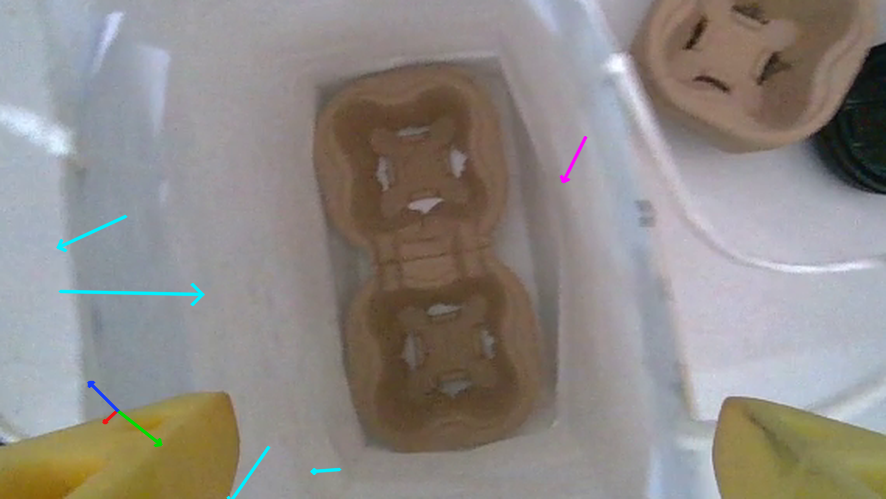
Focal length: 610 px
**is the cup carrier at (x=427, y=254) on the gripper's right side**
No.

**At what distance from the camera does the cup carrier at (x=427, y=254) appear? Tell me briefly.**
The range from the camera to the cup carrier at (x=427, y=254) is 0.350m.

